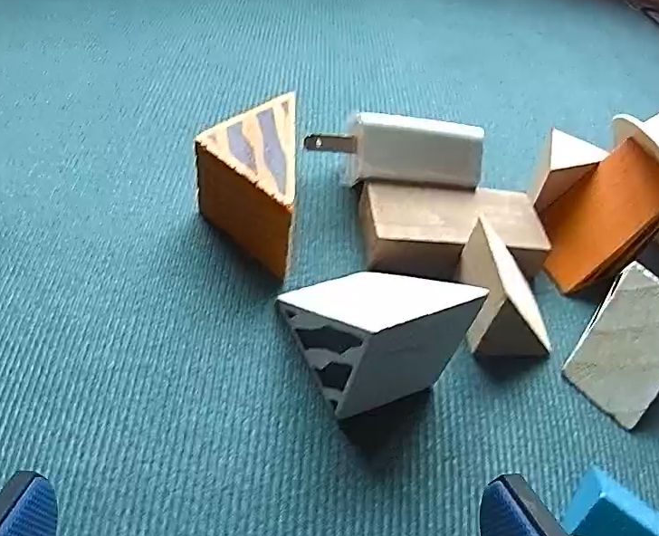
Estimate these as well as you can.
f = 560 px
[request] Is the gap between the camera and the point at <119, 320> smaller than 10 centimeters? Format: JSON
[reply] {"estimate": false}
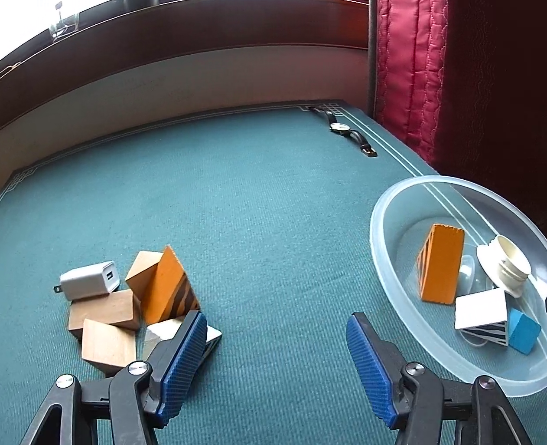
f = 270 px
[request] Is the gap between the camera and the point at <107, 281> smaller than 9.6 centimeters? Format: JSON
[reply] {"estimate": false}
